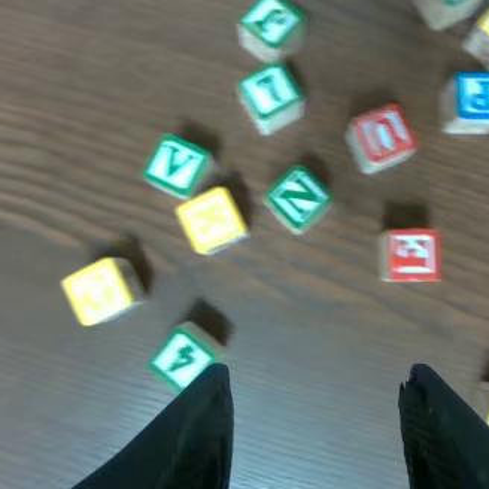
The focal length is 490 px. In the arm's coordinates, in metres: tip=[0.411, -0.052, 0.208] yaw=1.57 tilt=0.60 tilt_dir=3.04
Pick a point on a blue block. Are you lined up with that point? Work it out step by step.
Blue block: pixel (480, 85)
Spot straight below the gripper: (286, 323)
Gap right in the image ≈ 0.117 m
Gap up in the image ≈ 0.147 m
Image right, in the arm's axes = (cos(yaw), sin(yaw)) = (cos(1.57), sin(1.57)) = (0.001, 1.000)
Image up, in the arm's axes = (-sin(yaw), cos(yaw)) = (-1.000, 0.001)
Move = gap right · image right + gap up · image up = 0.117 · (0.001, 1.000) + 0.147 · (-1.000, 0.001) = (-0.147, 0.117) m
Target = tip + move = (0.411, -0.052) + (-0.147, 0.117) = (0.264, 0.065) m
Length of the move = √((-0.147)² + 0.117²) = 0.188 m
Lined up (within 0.02 m)? 0.188 ≥ 0.02, so no
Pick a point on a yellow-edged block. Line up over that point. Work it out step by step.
Yellow-edged block: pixel (209, 215)
Spot straight below the gripper: (286, 323)
Gap right in the image ≈ -0.047 m
Gap up in the image ≈ 0.064 m
Image right, in the arm's axes = (cos(yaw), sin(yaw)) = (cos(1.57), sin(1.57)) = (0.001, 1.000)
Image up, in the arm's axes = (-sin(yaw), cos(yaw)) = (-1.000, 0.001)
Move = gap right · image right + gap up · image up = -0.047 · (0.001, 1.000) + 0.064 · (-1.000, 0.001) = (-0.064, -0.047) m
Target = tip + move = (0.411, -0.052) + (-0.064, -0.047) = (0.347, -0.099) m
Length of the move = √((-0.064)² + (-0.047)²) = 0.079 m
Already lined up (within 0.02 m)? 0.079 ≥ 0.02, so no
